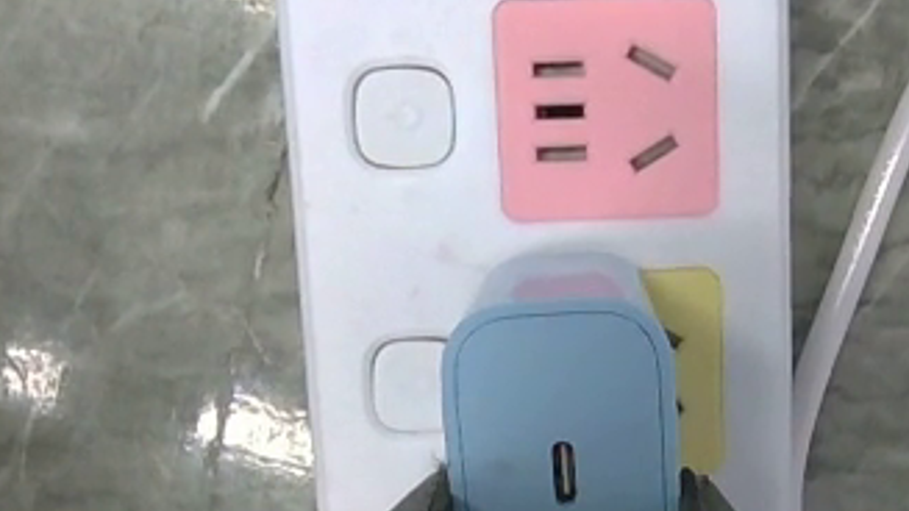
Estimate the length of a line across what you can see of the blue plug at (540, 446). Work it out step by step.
True size ≈ 2.7 cm
Edge pixels: (449, 452), (677, 439)
Size in the image = √((677 - 449)² + (452 - 439)²) = 228 px
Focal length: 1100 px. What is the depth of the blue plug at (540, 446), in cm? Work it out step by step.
Depth = focal length × true size / size in the image = 1100 × 2.7 / 228 = 13.0 cm
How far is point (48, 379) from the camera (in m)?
0.200
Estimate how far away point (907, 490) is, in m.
0.212
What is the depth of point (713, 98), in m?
0.168
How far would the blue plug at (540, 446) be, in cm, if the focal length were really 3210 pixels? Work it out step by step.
Depth = focal length × true size / size in the image = 3210 × 2.7 / 228 = 38.0 cm
